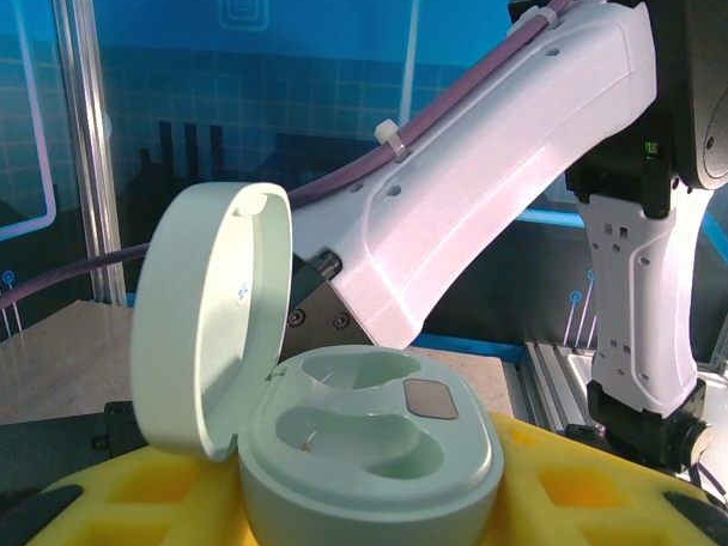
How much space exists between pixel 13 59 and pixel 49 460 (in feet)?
2.248

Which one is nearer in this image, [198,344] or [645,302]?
[198,344]

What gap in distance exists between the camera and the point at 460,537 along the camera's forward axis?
0.059 m

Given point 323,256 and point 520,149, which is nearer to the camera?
point 323,256

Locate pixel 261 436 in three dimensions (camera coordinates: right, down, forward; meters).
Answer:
(-0.014, 0.023, 0.065)

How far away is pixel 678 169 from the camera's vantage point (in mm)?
239

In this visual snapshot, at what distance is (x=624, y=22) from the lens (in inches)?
7.52

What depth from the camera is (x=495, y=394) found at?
61.0 cm

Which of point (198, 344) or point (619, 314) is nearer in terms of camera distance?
point (198, 344)

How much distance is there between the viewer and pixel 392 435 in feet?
0.228

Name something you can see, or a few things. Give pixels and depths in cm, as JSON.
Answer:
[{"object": "charging case", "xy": [375, 444], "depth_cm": 6.9}]

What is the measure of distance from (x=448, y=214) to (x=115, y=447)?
0.486 ft

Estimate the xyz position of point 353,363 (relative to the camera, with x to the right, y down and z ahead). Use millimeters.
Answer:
(-2, 17, 91)

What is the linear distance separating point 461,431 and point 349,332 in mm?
95

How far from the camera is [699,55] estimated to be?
200 millimetres

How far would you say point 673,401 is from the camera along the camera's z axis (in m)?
0.374

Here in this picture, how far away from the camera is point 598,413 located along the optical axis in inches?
16.70

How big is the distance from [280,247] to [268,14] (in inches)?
26.53
